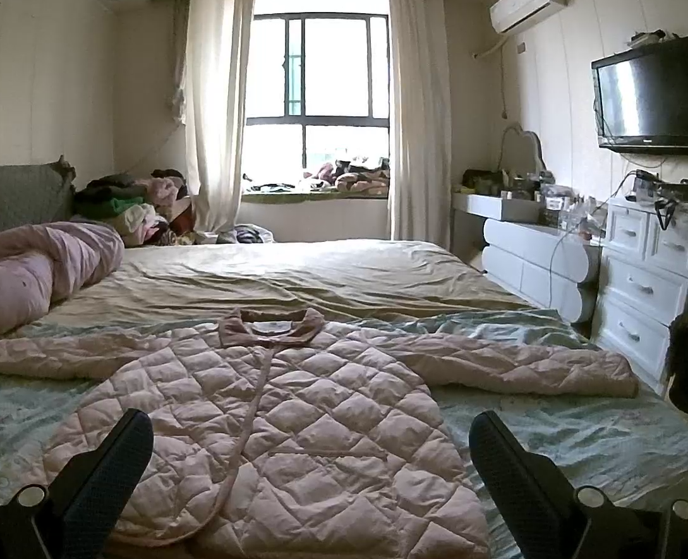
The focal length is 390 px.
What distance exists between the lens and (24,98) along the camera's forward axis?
1544 millimetres

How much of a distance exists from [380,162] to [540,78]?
1.485 m

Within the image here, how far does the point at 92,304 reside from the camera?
3.411ft

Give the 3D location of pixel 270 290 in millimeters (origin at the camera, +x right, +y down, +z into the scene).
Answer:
(-225, 32, 1167)

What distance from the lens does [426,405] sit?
20.07 inches

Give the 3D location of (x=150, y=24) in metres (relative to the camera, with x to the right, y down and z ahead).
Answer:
(-1.632, -2.304, 2.550)

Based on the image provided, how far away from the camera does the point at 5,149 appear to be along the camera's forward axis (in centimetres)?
145.7

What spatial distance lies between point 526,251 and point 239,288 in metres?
1.560

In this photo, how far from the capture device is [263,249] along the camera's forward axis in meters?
1.845

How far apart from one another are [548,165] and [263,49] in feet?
9.075

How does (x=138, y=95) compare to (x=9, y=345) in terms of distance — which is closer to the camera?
(x=9, y=345)

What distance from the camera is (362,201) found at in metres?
3.094

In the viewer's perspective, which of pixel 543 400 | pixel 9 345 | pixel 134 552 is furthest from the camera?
pixel 9 345

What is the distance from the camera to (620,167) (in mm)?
1572

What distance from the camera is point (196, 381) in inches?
23.15

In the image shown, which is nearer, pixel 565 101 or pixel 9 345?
pixel 9 345

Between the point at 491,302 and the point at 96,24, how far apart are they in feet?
11.212

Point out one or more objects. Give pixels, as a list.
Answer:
- window (316, 100)
- wall TV (651, 94)
